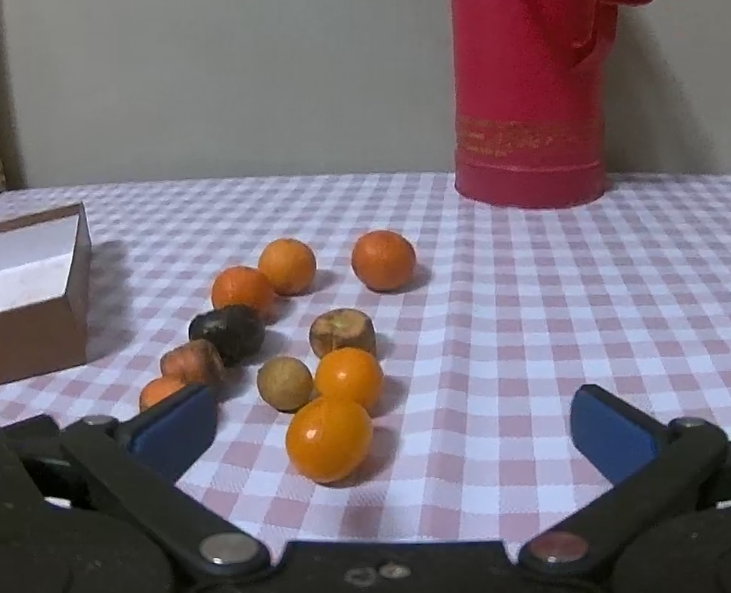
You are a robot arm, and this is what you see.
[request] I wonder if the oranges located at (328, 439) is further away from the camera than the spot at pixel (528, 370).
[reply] no
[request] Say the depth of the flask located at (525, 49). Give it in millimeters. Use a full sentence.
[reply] The range from the camera to the flask located at (525, 49) is 428 mm.
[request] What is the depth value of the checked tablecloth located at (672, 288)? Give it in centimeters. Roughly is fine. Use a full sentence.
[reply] From the viewpoint of this photo, the checked tablecloth located at (672, 288) is 33 cm away.
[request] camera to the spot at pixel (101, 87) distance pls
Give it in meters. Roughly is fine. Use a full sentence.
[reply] The range from the camera to the spot at pixel (101, 87) is 0.68 m.
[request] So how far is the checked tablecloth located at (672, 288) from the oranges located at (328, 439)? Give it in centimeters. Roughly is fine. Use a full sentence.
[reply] The checked tablecloth located at (672, 288) and the oranges located at (328, 439) are 26 cm apart.
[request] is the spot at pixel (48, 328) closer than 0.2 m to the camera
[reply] no
